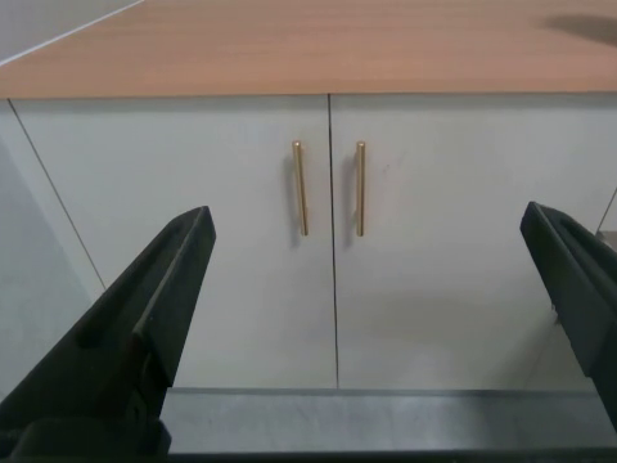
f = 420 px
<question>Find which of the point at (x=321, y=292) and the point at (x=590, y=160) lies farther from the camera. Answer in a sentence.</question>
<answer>Measured from the camera, the farther of the point at (x=321, y=292) and the point at (x=590, y=160) is the point at (x=321, y=292).</answer>
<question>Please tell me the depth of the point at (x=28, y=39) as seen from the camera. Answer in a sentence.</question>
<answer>In camera coordinates, the point at (x=28, y=39) has a depth of 63.4 cm.</answer>
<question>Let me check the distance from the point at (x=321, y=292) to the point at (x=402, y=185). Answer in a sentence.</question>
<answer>The distance separating the point at (x=321, y=292) and the point at (x=402, y=185) is roughly 24.5 cm.</answer>
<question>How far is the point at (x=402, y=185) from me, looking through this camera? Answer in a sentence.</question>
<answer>The point at (x=402, y=185) is at a depth of 57.1 cm.</answer>
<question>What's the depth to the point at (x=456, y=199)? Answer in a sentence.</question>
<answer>The camera depth at the point at (x=456, y=199) is 57.9 cm.</answer>
